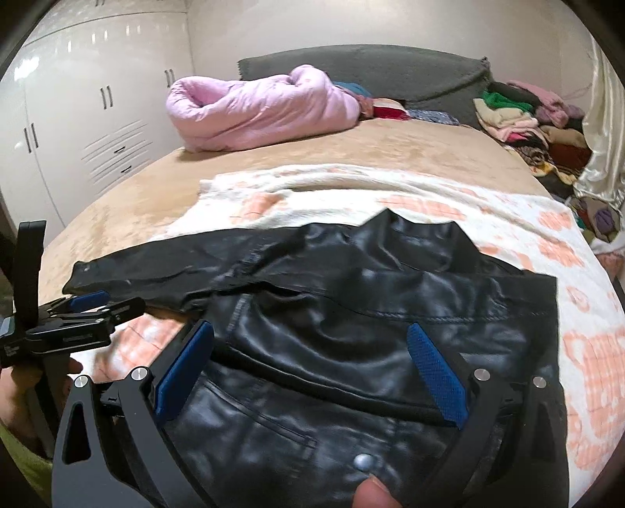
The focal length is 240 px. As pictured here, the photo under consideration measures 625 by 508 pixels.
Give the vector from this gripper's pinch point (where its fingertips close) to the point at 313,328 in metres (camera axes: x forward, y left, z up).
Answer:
(0.090, -0.001, -0.029)

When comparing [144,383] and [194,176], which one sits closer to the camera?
[144,383]

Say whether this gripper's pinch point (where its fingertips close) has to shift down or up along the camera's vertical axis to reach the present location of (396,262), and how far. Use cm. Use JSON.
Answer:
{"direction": "up", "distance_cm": 3.2}

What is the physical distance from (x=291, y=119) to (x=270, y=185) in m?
0.53

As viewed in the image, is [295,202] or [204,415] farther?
[295,202]

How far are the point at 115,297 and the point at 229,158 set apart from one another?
71.8 cm

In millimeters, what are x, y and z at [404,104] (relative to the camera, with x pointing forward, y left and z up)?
(1461, -721, 1178)

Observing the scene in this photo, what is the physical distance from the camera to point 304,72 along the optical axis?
942mm

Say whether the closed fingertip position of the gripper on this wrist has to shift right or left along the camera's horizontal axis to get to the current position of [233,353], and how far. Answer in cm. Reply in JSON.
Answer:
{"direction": "left", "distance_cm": 7.8}

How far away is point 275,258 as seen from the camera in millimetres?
323

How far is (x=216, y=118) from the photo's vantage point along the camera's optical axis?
31.18 inches

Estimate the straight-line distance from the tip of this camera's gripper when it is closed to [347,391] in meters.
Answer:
0.10

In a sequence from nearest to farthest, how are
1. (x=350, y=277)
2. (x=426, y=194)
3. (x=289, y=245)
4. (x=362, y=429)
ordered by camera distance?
(x=362, y=429) < (x=350, y=277) < (x=289, y=245) < (x=426, y=194)

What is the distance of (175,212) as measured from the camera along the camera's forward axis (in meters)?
0.52

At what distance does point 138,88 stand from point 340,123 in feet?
6.77

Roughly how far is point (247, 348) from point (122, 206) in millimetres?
800

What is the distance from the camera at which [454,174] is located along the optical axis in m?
0.58

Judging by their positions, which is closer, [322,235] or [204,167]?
[322,235]

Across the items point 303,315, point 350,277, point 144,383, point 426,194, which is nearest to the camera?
point 144,383

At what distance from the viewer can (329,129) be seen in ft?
3.19

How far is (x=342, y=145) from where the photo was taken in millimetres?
821

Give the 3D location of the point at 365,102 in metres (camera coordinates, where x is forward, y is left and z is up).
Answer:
(1.175, -0.322, 0.922)

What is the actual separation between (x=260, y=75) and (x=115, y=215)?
6.123ft

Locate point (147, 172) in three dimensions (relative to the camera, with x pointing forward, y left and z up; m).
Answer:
(0.954, 0.831, 0.435)

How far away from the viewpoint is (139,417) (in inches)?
1.75

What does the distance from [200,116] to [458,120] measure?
1.74 metres

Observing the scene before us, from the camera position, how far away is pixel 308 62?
1.51m
